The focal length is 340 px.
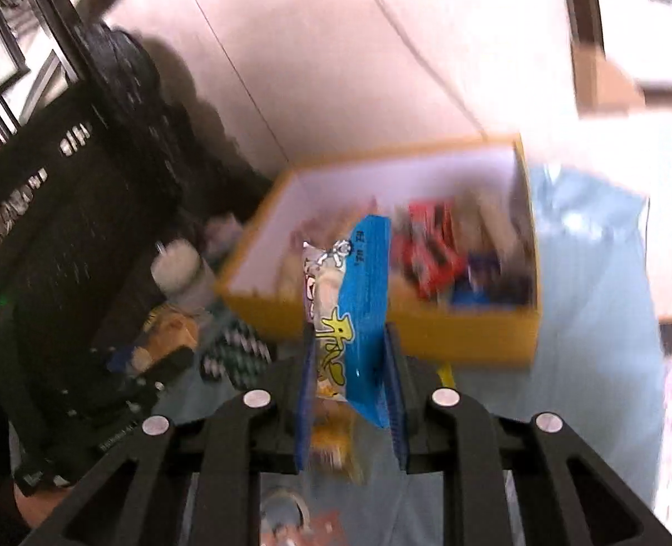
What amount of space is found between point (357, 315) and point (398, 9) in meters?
0.387

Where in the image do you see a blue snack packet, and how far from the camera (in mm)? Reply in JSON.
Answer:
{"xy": [362, 307], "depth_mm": 114}

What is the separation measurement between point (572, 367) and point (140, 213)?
2.204ft

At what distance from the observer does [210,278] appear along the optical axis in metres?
0.499

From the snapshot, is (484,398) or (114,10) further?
(114,10)

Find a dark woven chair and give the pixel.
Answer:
(50, 229)

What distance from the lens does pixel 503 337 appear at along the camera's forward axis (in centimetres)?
24.5

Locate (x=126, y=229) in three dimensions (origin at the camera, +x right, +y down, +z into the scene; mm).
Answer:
(-368, -68, 515)

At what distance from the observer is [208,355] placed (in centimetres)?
48.2

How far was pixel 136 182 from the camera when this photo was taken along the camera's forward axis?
0.525m

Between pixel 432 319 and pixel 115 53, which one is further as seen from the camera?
pixel 115 53

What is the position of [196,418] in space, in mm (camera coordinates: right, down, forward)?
(-192, 203, 415)

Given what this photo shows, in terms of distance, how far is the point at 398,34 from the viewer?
0.340 metres

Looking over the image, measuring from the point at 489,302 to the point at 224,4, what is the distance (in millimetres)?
512

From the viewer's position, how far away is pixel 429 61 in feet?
1.177

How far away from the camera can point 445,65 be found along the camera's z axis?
355 mm

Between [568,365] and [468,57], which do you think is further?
[468,57]

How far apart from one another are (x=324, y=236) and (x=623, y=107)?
0.428 m

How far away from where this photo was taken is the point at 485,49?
31.9 cm
